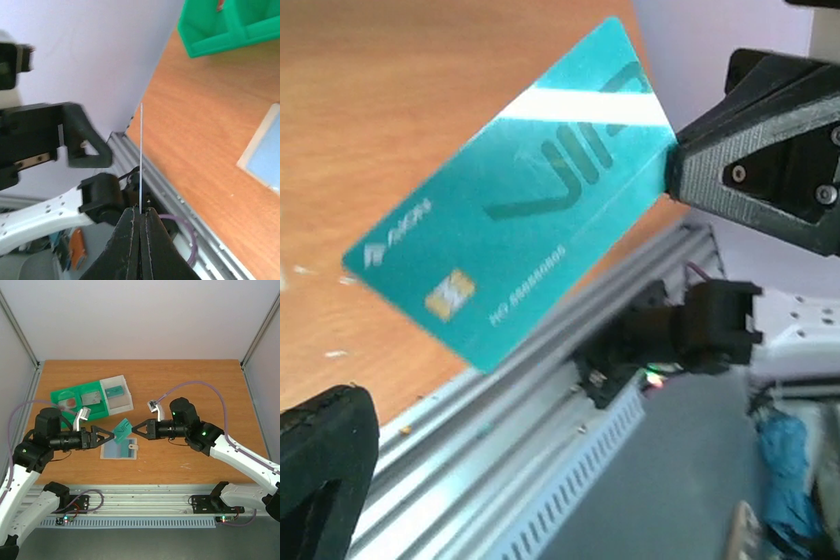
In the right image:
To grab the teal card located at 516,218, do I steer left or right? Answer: Left
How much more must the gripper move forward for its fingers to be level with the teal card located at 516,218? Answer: 4.5cm
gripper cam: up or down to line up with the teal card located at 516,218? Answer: Up
